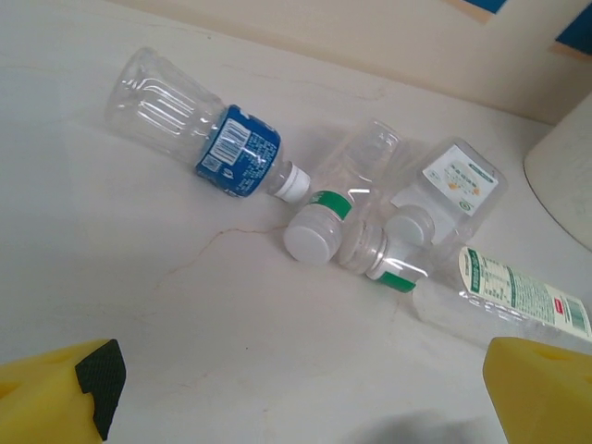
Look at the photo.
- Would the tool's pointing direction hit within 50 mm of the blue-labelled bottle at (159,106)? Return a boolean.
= false
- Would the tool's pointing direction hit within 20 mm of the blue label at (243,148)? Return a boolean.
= false
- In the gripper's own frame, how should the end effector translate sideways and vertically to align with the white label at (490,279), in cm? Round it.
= 14 to the right; 8 down
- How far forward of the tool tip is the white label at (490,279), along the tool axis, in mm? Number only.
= 153
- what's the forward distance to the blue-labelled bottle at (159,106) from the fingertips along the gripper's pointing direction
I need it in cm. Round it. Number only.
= 18
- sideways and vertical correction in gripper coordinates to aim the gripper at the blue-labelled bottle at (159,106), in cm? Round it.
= 9 to the left; 4 up
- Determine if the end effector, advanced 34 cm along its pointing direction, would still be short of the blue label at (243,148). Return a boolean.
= false
